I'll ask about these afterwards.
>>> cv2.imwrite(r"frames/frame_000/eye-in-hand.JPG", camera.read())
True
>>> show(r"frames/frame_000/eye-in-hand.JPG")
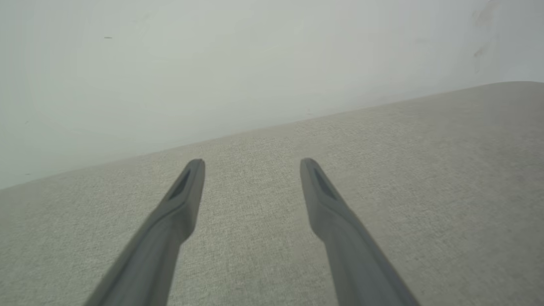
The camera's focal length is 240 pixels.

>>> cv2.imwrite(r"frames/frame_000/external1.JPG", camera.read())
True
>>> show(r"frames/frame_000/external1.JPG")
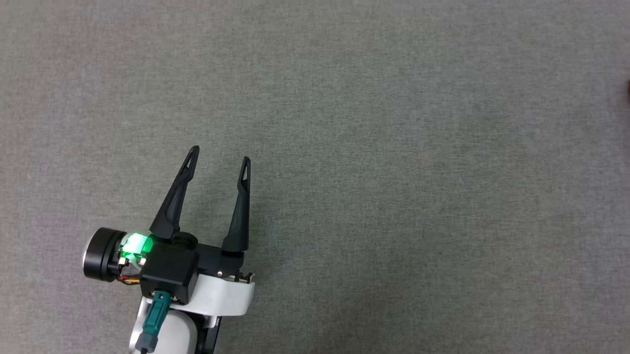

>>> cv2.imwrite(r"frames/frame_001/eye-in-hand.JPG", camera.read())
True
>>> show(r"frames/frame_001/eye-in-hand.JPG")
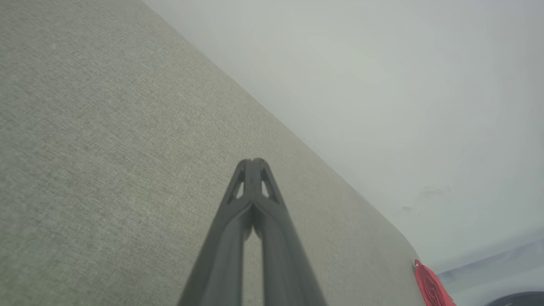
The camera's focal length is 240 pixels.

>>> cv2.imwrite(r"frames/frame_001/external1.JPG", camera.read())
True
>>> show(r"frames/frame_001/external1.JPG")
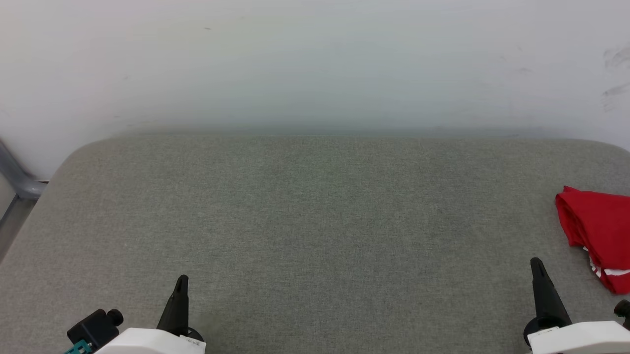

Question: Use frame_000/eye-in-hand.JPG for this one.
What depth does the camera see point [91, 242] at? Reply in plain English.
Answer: 208mm.

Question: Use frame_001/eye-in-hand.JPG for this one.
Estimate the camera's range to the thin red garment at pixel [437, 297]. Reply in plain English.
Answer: Somewhere near 490mm.

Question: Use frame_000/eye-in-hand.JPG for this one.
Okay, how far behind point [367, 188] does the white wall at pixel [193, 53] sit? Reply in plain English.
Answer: 216mm more distance.

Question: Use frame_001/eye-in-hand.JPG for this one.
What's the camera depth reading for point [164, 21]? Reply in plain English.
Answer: Approximately 390mm.

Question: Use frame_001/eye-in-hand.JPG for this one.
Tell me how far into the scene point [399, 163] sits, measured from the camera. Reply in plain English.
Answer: Its depth is about 770mm.

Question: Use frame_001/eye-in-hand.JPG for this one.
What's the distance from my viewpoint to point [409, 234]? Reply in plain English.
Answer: Roughly 965mm.

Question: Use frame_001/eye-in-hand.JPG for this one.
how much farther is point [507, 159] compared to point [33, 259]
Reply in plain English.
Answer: About 620mm further away.

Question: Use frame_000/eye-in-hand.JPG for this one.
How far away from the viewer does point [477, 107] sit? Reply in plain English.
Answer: Around 373mm.

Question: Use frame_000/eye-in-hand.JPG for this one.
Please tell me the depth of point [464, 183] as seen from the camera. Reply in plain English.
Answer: Depth: 228mm.

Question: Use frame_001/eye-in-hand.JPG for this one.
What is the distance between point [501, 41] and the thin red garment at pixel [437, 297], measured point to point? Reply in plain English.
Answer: approx 597mm

